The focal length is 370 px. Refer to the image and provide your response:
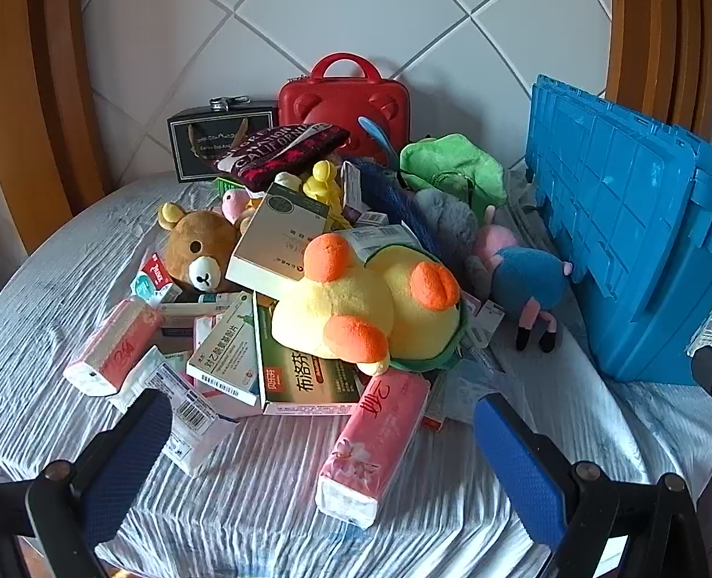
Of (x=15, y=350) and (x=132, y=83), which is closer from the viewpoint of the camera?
(x=15, y=350)

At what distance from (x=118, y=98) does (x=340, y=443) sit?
956 millimetres

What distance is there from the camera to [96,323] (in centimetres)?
42.6

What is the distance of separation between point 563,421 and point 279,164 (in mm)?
487

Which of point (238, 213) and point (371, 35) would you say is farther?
point (371, 35)

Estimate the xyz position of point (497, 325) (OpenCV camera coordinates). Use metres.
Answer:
(0.174, 0.044, 0.424)

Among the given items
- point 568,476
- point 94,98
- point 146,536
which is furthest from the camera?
point 94,98

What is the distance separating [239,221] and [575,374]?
0.47 meters

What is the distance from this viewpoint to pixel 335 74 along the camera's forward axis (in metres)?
0.79

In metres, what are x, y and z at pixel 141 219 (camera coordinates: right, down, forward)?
(-0.454, -0.151, 0.673)

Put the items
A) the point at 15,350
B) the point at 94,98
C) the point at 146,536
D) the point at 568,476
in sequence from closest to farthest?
the point at 568,476 < the point at 146,536 < the point at 15,350 < the point at 94,98

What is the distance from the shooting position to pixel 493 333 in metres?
0.43

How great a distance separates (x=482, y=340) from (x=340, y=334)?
0.20m

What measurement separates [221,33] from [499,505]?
3.273 ft

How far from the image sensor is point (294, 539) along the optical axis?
0.25 metres

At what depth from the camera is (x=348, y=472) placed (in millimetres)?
221

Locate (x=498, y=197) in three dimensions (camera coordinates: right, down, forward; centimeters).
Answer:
(25.4, -16.0, 59.7)

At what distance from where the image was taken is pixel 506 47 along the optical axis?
78.6cm

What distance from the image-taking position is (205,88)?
2.440 feet

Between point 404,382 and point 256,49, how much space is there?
2.696ft

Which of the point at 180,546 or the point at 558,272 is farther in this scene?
the point at 558,272

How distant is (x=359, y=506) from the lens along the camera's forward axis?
22.4cm

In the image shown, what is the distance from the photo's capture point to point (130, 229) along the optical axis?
2.112 ft
